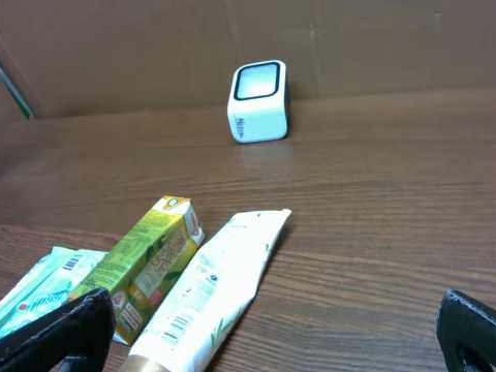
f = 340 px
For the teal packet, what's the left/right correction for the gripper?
left: 22.9 cm
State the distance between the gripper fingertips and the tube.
approximately 19.2 cm
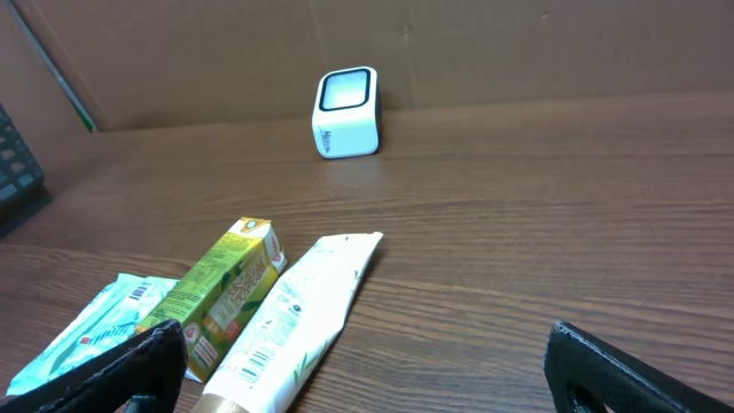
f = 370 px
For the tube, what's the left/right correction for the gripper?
left: 5.2 cm
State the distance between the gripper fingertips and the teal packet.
approximately 32.6 cm
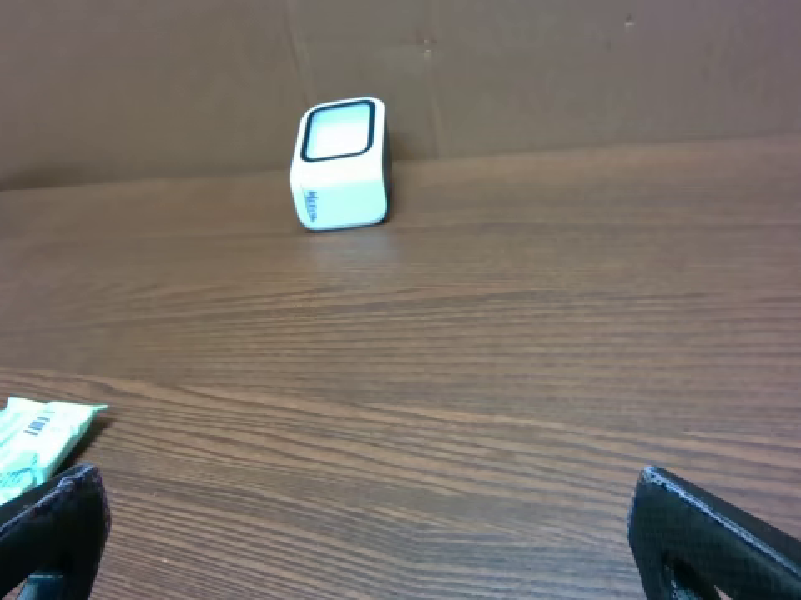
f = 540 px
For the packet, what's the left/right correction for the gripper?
left: 21.7 cm
